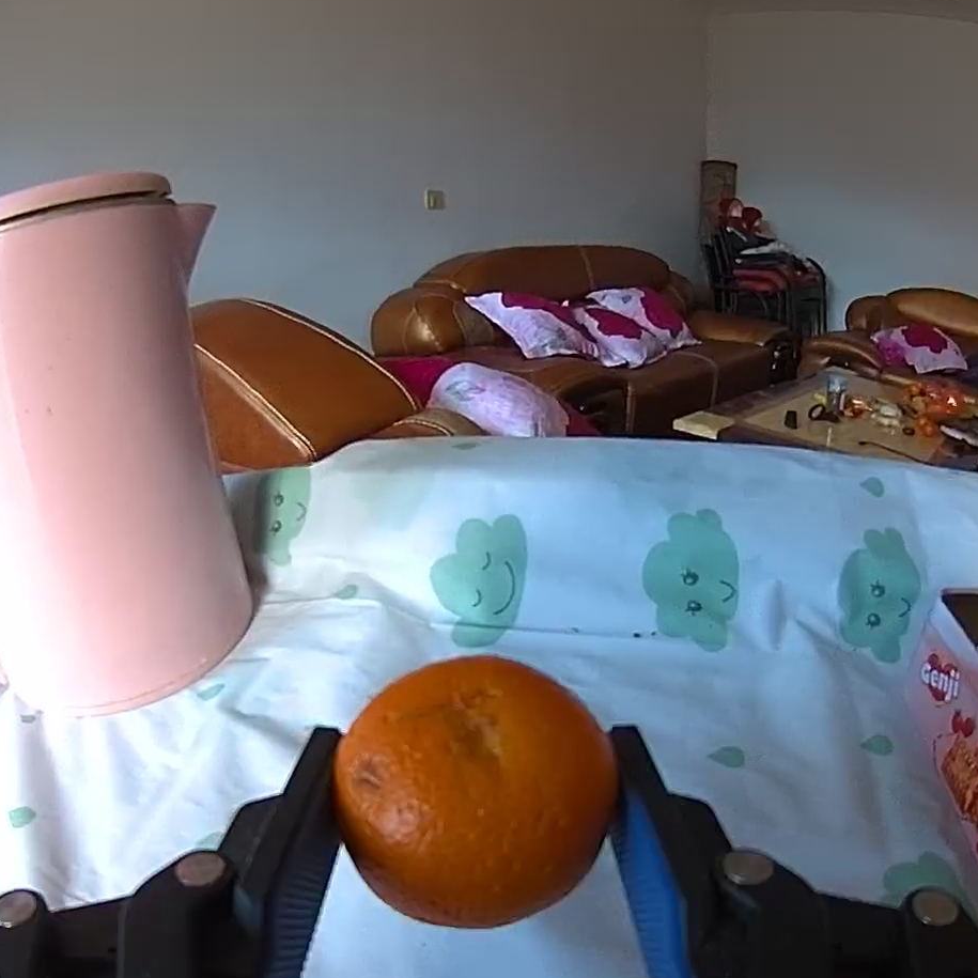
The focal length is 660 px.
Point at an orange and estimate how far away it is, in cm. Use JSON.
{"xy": [471, 780], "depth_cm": 9.0}
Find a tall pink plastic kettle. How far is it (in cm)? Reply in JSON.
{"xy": [39, 312], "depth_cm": 17.8}
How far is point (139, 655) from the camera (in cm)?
24.9
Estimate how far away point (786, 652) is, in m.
0.261
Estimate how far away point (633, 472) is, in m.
0.300
